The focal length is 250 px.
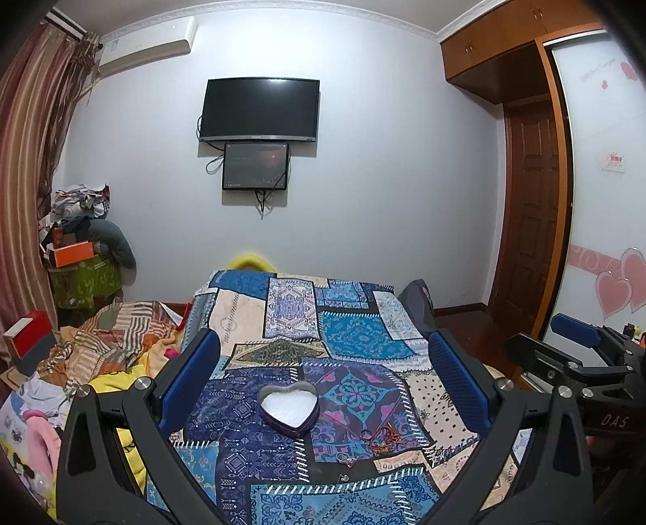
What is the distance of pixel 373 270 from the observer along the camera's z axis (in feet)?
5.77

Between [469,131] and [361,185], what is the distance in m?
1.16

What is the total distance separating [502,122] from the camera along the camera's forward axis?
5.326 ft

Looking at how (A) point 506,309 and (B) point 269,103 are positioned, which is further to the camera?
(A) point 506,309

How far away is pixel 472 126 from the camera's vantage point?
163.4 cm

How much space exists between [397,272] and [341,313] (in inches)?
42.85

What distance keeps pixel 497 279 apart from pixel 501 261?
177 millimetres

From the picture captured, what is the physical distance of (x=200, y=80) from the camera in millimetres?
1195

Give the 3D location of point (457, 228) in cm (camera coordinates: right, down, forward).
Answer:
(109.7, -26.0, 182.3)

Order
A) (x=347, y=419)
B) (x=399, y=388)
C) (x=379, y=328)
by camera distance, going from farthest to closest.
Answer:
1. (x=379, y=328)
2. (x=399, y=388)
3. (x=347, y=419)

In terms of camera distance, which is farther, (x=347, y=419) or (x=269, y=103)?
(x=269, y=103)

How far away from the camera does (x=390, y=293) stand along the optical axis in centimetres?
97.8

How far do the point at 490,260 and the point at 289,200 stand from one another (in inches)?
74.66

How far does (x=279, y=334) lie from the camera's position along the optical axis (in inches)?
26.89

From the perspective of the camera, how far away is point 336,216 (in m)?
1.61

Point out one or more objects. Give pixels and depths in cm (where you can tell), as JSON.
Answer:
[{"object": "heart-shaped purple tin", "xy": [289, 409], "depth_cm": 34.3}, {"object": "ring", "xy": [366, 434]}, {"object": "patchwork cloth", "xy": [347, 335], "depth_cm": 74.5}, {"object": "red-and-gold bracelet", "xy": [386, 438]}]

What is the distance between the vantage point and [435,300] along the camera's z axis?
6.428 ft

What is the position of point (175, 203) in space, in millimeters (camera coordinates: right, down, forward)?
(-971, -371, 1379)
